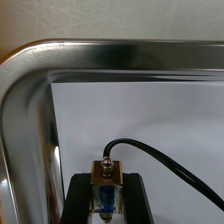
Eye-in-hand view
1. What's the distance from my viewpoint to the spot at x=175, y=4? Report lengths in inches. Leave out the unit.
3.6
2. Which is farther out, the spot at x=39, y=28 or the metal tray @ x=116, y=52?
spot at x=39, y=28
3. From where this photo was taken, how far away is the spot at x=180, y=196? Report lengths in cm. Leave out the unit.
13.9
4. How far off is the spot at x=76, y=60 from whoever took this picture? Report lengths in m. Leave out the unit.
0.072
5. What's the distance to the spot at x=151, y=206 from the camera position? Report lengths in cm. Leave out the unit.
14.3
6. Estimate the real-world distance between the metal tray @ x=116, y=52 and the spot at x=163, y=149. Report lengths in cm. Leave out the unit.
7.8
